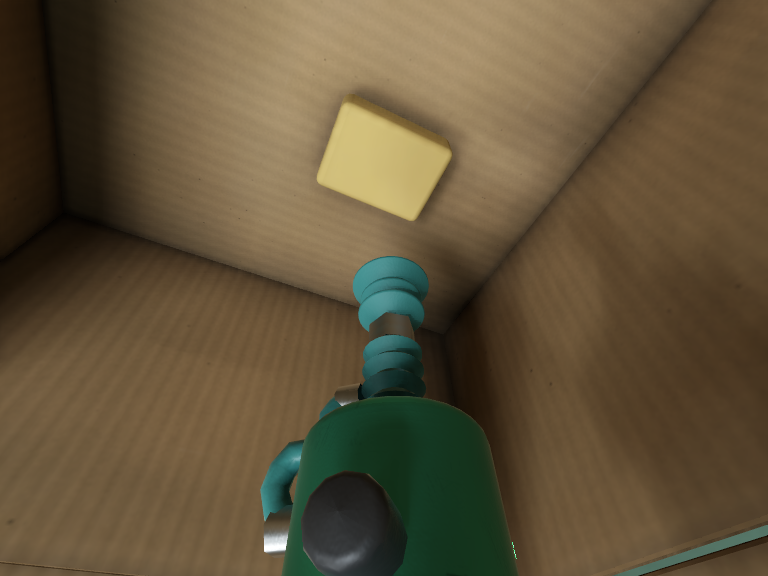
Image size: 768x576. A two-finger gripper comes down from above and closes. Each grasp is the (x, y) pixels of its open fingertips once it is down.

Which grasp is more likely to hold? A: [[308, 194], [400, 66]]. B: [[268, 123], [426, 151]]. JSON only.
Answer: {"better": "A", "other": "finger_hits_object"}

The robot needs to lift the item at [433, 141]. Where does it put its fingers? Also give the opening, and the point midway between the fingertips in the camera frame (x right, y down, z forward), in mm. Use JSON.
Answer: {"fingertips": [[360, 206], [411, 93]], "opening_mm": 67, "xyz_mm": [0, -72, 206]}

